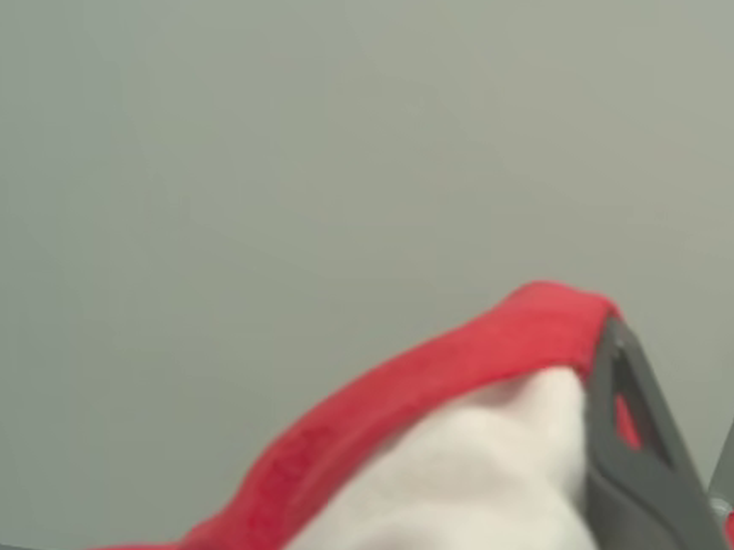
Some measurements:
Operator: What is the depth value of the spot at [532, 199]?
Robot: 0.573 metres
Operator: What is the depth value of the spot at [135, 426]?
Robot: 0.690 metres
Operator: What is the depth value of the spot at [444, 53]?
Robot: 0.543 metres
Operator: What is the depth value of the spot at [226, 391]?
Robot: 0.667 metres
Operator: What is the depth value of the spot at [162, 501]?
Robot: 0.715 metres
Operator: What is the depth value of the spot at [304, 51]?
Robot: 0.557 metres
